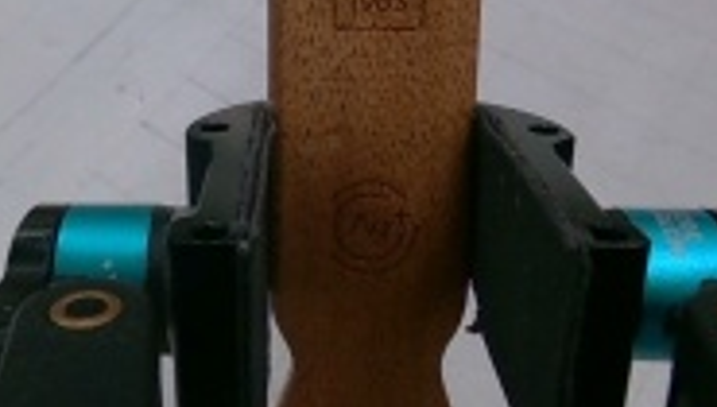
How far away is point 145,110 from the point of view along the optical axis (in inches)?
9.24

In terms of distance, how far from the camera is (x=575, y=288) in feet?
0.23

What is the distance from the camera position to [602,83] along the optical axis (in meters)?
0.24

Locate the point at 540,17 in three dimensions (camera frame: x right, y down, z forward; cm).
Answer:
(5.4, -5.6, 25.5)

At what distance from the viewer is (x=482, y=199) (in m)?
0.09

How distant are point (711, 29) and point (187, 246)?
8.88 inches

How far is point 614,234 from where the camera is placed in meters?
0.07

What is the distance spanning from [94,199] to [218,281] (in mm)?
161

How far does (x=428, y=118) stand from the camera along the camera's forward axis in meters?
0.09

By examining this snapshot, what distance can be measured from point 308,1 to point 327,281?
30 mm

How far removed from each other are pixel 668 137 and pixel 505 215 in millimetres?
167

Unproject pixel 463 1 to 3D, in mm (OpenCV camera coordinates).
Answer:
(11, -21, 87)

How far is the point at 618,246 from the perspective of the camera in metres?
0.07

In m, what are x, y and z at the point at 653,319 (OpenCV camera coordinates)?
(0.025, 0.010, 0.076)

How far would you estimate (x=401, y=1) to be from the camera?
0.281 ft

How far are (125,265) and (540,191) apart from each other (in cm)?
3.9

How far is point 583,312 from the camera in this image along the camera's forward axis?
2.78 inches

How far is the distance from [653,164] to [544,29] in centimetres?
5.2
